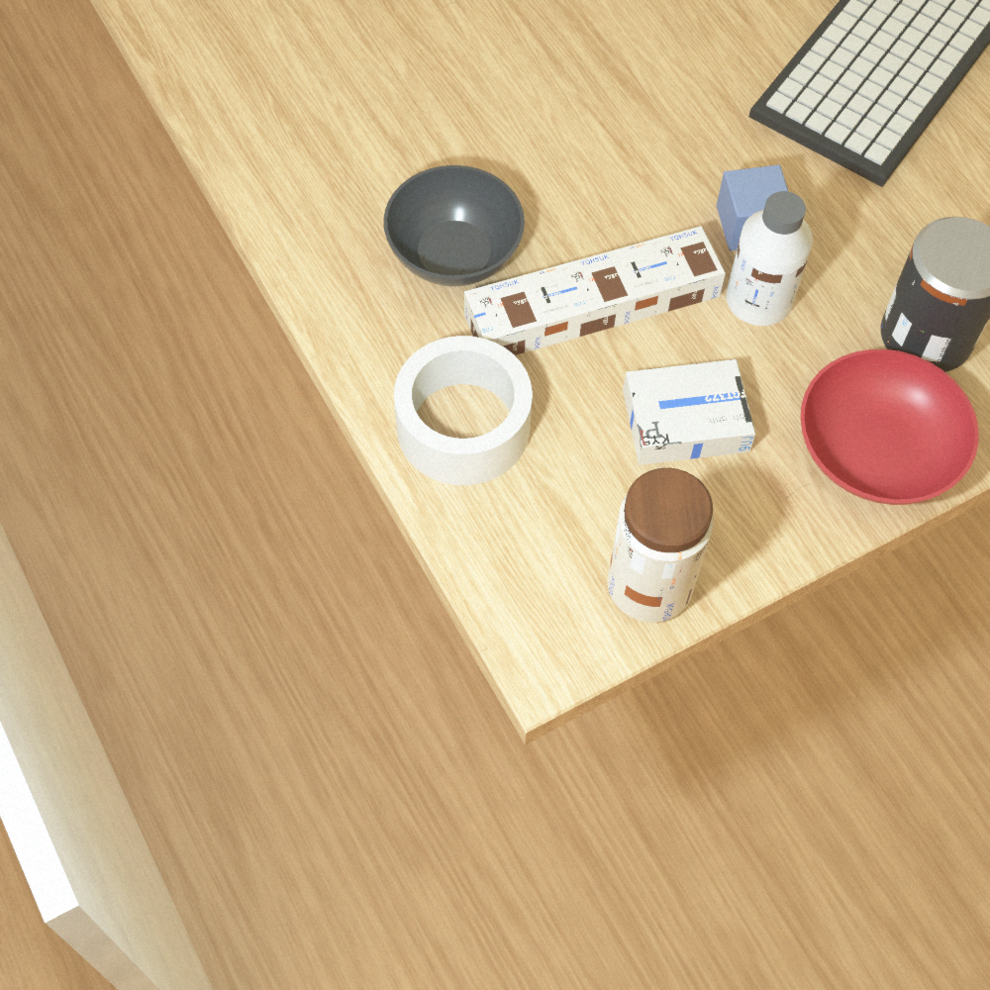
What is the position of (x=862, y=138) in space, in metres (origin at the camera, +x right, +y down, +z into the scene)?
(0.308, -0.299, 1.310)

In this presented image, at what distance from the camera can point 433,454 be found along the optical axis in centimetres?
113.9

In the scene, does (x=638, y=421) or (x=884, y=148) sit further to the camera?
(x=884, y=148)

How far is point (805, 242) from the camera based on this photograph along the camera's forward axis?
3.839 ft

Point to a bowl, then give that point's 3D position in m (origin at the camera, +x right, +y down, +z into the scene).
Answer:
(889,427), at (0.302, -0.052, 1.195)

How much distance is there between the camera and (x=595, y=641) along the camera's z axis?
1.114 metres

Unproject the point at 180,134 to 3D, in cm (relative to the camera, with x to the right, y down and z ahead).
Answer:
(-26.6, -30.6, 132.3)

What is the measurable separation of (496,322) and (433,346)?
59mm

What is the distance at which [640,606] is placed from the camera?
3.592 feet

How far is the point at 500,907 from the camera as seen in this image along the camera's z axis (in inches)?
68.30

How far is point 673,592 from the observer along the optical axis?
3.519 feet

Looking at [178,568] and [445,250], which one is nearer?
[445,250]

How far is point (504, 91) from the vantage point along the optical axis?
53.16 inches

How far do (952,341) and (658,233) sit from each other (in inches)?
10.05

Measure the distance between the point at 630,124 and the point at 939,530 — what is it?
846mm

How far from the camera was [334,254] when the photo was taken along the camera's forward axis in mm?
1267

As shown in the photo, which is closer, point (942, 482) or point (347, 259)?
point (942, 482)

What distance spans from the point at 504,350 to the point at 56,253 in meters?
1.164
